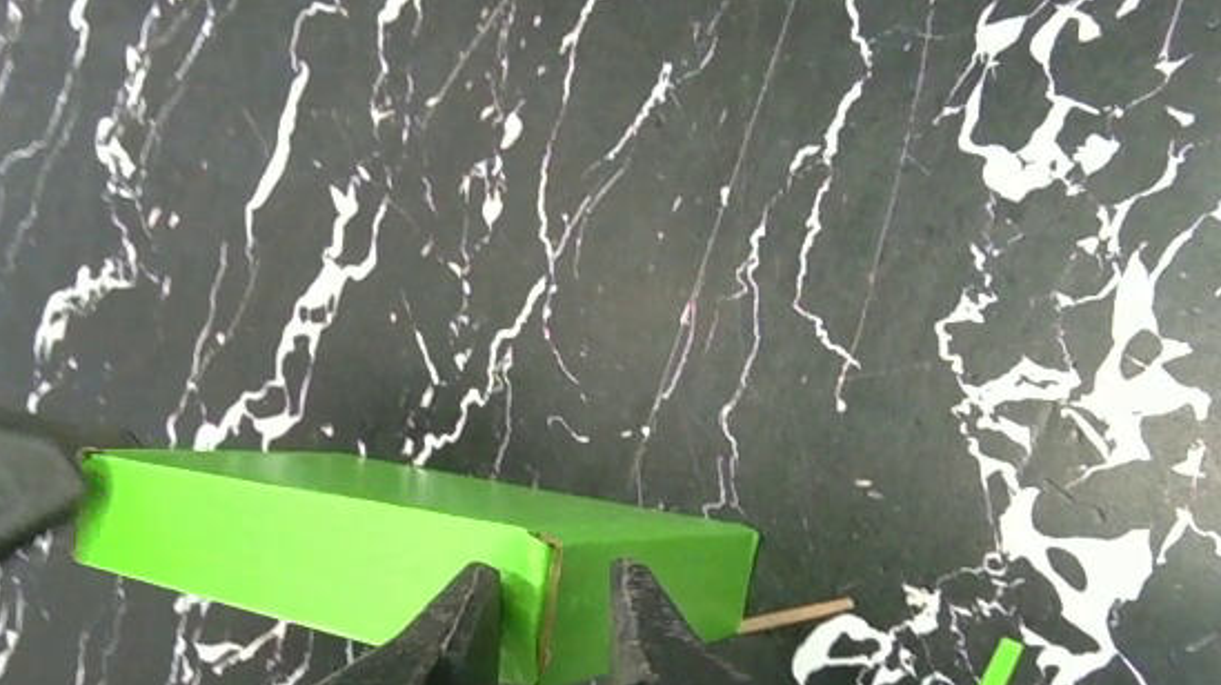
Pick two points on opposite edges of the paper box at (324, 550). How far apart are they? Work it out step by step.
True size: about 14.1 cm
Opposite edges: (88, 508), (738, 625)
Apparent size = sqrt((738 - 88)^2 + (625 - 508)^2) = 660 px
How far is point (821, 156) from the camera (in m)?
0.218
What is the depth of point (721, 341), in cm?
22.6
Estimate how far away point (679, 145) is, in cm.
23.7
